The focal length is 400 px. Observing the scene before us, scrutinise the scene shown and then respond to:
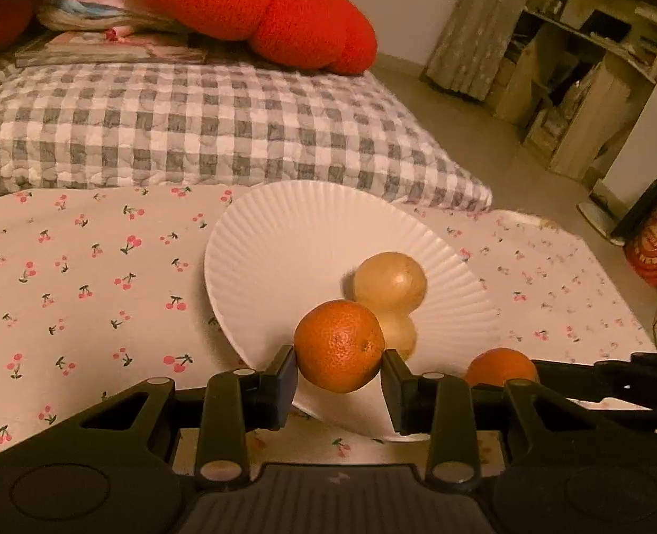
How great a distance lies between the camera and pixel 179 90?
1.104 feet

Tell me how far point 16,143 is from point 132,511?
1.164 feet

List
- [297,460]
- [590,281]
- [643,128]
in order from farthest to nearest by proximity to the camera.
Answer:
[643,128] → [590,281] → [297,460]

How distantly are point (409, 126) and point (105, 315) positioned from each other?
36.5 cm

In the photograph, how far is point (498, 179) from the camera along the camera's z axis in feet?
4.837

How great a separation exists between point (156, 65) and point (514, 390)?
1.475 ft

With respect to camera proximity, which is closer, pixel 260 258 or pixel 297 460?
pixel 297 460

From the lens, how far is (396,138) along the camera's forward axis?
39.9 cm

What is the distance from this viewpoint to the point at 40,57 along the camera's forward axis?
1.059ft

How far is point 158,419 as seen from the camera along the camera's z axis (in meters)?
0.075

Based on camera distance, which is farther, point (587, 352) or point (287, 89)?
point (287, 89)

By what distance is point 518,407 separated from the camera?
80 mm

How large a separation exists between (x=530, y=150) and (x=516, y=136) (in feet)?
0.623

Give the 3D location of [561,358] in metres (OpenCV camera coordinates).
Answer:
(0.214, 0.085, 0.311)

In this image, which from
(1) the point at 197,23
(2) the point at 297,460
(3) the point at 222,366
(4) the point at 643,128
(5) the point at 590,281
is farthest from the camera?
(4) the point at 643,128

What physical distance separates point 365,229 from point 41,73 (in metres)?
0.387

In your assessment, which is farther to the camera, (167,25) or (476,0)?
(476,0)

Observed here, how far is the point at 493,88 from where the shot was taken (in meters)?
2.079

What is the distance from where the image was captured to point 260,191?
278mm

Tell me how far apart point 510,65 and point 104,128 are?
2.317 metres

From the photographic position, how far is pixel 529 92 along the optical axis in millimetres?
1977

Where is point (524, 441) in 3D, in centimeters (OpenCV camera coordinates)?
(4.0, 3.6, 6.7)

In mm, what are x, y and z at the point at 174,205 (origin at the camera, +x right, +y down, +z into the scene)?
(-128, -51, 310)
